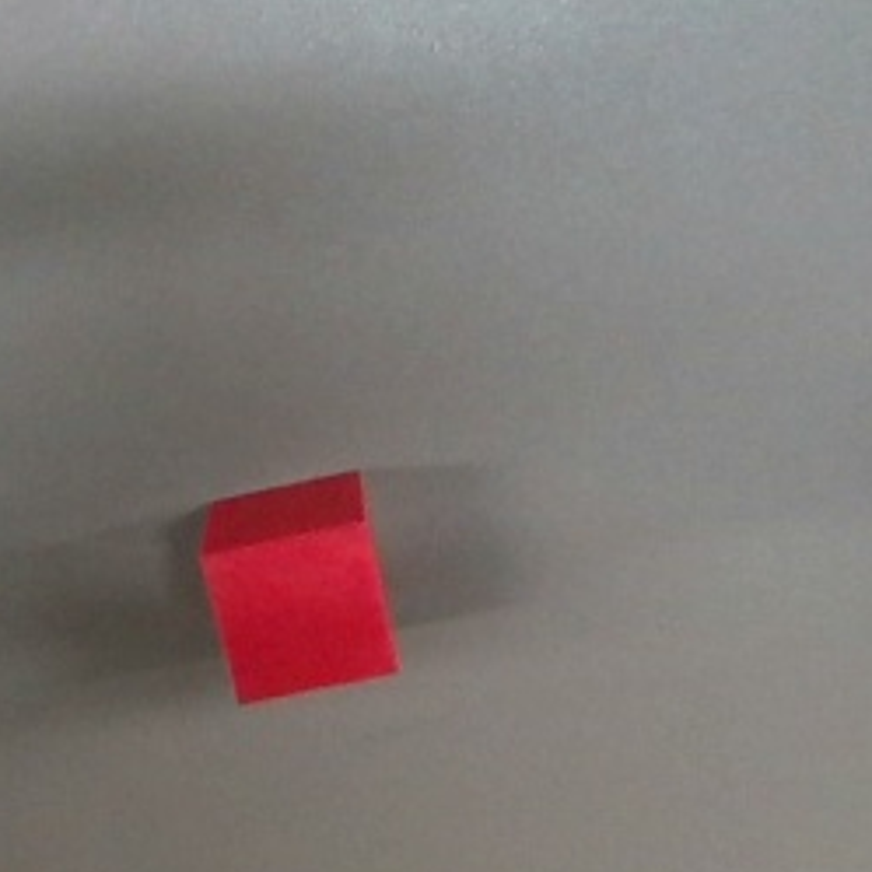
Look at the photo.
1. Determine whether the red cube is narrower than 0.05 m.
Yep.
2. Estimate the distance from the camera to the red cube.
0.280 m.
